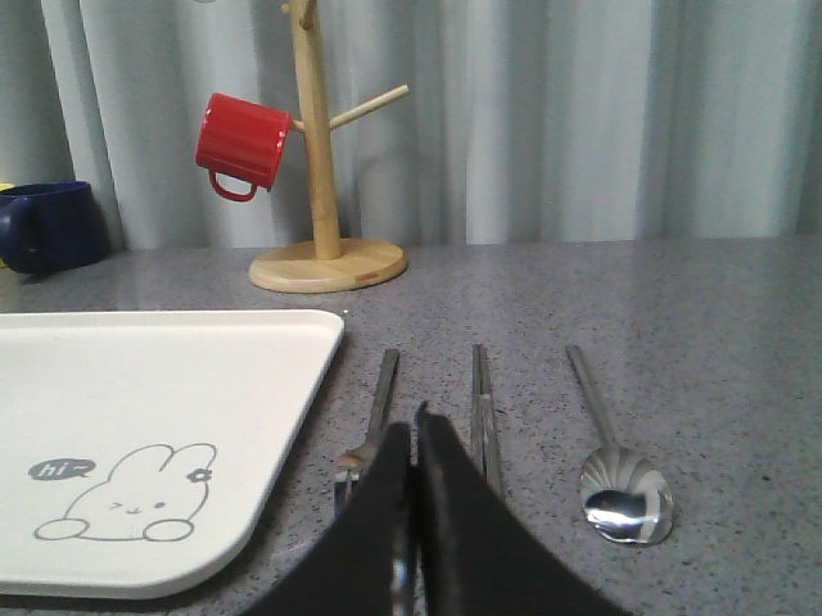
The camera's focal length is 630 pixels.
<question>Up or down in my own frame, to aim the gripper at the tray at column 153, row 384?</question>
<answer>In the gripper frame, pointing straight at the tray at column 153, row 384 requires the gripper to move down.</answer>
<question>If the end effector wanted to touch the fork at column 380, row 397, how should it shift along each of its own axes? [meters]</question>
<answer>The hand-frame displacement from the fingertips to the fork at column 380, row 397 is 0.020 meters left, 0.114 meters down and 0.224 meters forward.</answer>
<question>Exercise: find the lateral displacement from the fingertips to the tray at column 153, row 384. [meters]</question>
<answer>It comes to 0.161 meters left.</answer>
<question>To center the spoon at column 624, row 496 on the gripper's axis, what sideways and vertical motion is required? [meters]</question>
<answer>0.087 meters right and 0.101 meters down to line up with the spoon at column 624, row 496.</answer>
